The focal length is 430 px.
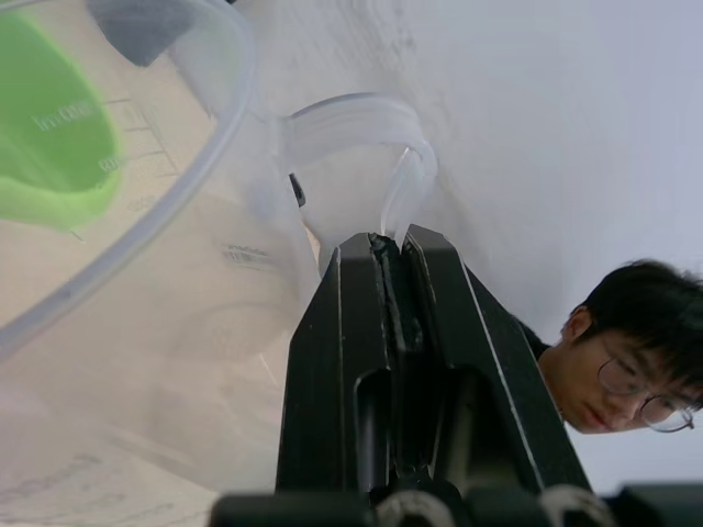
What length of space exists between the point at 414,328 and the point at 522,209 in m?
0.818

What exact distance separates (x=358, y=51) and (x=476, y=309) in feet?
2.230

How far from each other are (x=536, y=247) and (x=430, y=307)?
2.829ft

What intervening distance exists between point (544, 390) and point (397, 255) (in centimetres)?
3.2

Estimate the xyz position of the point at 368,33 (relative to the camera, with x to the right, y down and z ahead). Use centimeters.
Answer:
(2.4, -34.2, 64.3)

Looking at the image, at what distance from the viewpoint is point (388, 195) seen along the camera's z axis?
3.15 inches

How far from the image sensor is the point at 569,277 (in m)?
0.854

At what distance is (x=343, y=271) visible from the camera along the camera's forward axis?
0.069m

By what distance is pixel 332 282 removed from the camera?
0.068 metres

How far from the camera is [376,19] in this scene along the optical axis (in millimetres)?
630

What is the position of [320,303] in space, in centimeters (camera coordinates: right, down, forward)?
(-0.5, 0.7, 6.5)

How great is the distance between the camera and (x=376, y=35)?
2.117ft

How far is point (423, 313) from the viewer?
2.51 inches

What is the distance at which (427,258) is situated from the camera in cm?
7.0

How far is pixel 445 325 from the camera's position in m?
0.060

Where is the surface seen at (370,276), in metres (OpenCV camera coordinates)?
(0.003, 0.002, 0.069)
